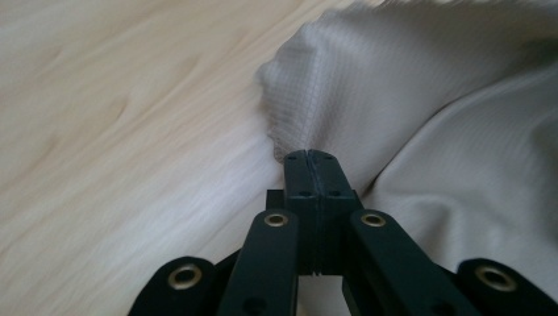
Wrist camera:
What depth would a depth sensor at the camera report for the cloth @ (395,92)? Answer in a sentence. The camera is 141 millimeters from the cloth @ (395,92).
Check: the surface at (258,86) nearer than 100 millimeters to camera? Yes or no? no
I'd like the distance from the camera to the surface at (536,145). Tell me briefly. Roughly 128 millimeters.
